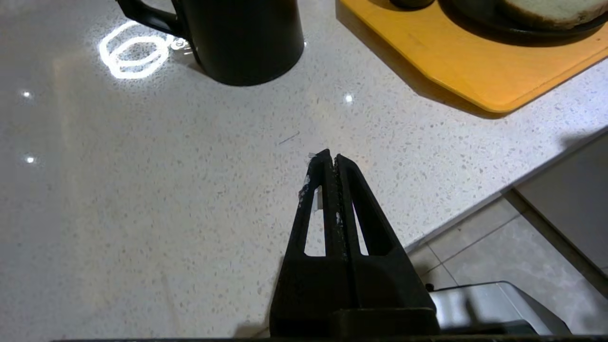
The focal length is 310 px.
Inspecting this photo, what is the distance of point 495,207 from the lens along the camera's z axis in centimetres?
112.0

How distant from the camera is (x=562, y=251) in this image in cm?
101.1

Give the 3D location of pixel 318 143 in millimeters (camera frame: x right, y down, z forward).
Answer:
(15, -33, 320)

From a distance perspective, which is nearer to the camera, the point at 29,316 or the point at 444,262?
the point at 29,316

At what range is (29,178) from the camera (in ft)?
1.072

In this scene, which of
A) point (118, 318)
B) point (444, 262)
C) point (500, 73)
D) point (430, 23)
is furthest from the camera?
point (444, 262)

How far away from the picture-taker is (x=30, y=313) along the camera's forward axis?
0.839 ft

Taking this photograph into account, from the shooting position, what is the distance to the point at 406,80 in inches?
13.91

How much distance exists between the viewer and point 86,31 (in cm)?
45.8

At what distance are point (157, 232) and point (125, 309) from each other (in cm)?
6.8

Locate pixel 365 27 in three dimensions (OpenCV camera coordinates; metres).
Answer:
(0.083, -0.197, 0.407)

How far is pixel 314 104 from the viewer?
347 mm

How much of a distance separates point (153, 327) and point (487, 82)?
405 millimetres

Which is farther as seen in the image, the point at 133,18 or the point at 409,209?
the point at 133,18

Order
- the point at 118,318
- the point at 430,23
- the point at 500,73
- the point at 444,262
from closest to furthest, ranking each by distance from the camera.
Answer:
1. the point at 118,318
2. the point at 500,73
3. the point at 430,23
4. the point at 444,262

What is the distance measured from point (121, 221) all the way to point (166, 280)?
0.265 ft

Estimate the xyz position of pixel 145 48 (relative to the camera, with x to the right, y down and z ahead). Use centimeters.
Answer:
(-22.0, -17.6, 42.4)

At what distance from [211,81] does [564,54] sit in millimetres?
413

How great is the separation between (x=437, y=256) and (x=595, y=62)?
0.826m

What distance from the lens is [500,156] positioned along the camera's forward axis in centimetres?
29.3

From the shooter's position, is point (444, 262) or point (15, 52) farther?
point (444, 262)

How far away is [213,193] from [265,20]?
0.183 metres

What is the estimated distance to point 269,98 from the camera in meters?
0.358
